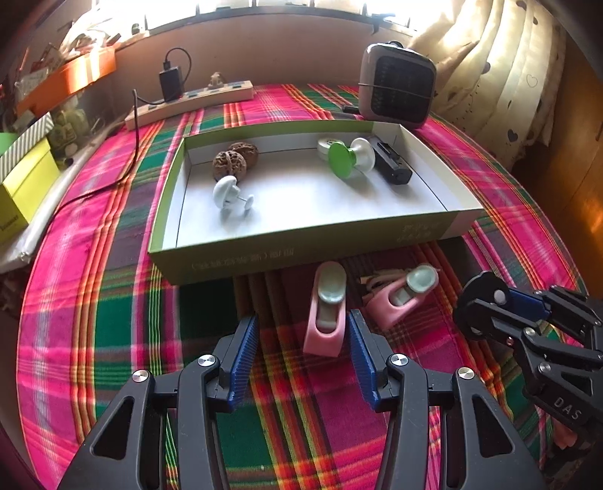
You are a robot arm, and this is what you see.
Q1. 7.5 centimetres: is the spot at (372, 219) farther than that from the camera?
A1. yes

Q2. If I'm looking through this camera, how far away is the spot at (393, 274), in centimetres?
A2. 13.0

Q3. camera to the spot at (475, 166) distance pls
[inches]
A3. 10.5

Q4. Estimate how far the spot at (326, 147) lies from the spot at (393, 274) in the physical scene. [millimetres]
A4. 136

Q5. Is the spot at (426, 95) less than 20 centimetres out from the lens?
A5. no

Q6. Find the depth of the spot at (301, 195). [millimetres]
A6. 184

